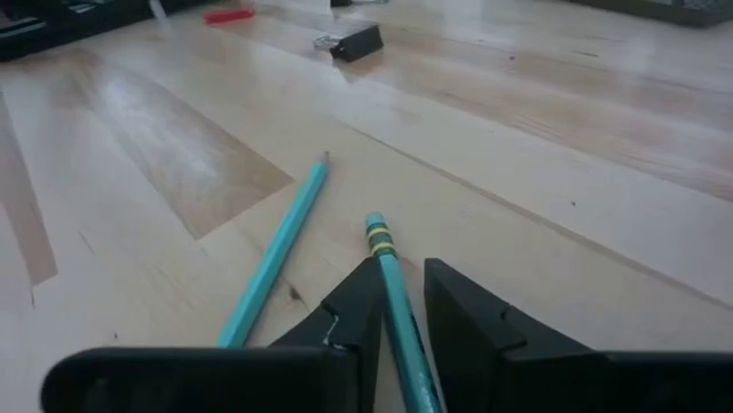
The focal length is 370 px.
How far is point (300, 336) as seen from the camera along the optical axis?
62 millimetres

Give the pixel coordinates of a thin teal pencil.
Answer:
(394, 301)

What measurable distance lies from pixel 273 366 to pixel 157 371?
0.011 meters

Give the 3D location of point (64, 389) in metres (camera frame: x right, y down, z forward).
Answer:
(-0.029, 0.017, 0.036)

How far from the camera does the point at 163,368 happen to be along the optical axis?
3.5 centimetres

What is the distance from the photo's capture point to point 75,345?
8.4cm

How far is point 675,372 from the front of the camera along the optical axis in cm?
3.6

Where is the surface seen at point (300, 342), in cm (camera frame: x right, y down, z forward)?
(-1.1, 2.2, 6.0)

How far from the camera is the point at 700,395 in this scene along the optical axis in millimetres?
37

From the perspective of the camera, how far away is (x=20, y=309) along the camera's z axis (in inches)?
3.70

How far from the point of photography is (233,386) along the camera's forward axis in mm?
36

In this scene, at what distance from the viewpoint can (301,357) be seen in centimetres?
3.5
